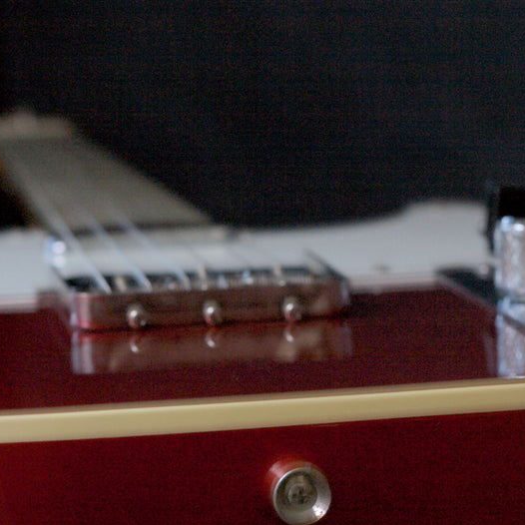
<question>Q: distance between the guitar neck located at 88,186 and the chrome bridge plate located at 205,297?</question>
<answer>around 28.0 cm</answer>
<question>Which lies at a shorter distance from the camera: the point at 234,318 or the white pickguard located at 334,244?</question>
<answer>the point at 234,318</answer>
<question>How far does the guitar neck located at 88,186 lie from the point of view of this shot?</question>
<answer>around 85.9 cm</answer>
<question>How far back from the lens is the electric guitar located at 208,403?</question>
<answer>around 49.6 cm</answer>
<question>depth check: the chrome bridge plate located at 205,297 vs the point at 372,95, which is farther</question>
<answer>the point at 372,95</answer>
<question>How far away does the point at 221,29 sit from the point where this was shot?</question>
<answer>around 121.0 cm</answer>
